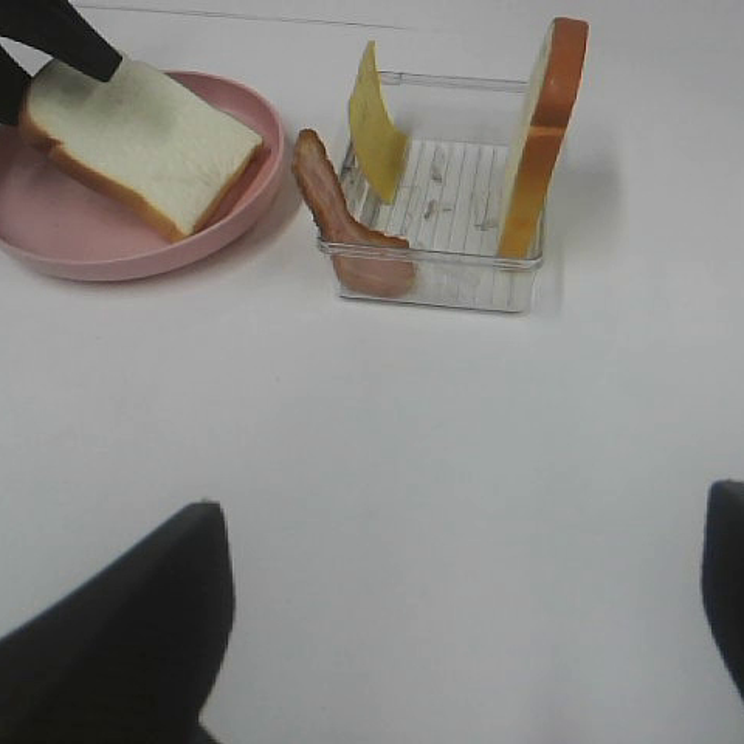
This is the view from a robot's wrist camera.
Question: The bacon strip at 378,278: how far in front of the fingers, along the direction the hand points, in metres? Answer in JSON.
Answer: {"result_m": 0.346}

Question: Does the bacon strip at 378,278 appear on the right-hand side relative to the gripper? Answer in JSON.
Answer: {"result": false}

